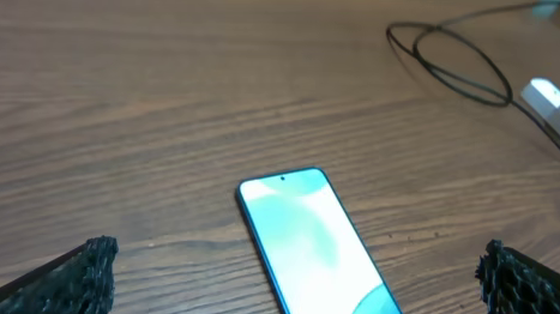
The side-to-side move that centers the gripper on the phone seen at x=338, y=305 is 0.023 metres to the right.
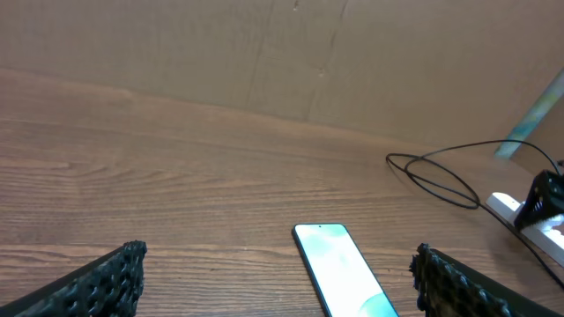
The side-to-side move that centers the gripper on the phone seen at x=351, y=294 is 0.071 metres to the right.
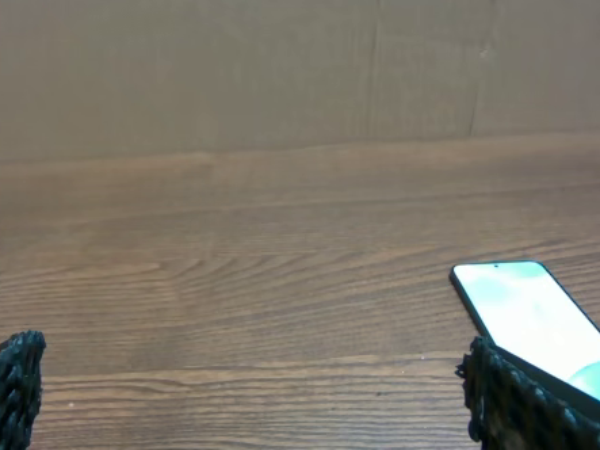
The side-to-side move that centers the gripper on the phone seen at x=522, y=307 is 0.191 metres to the right.
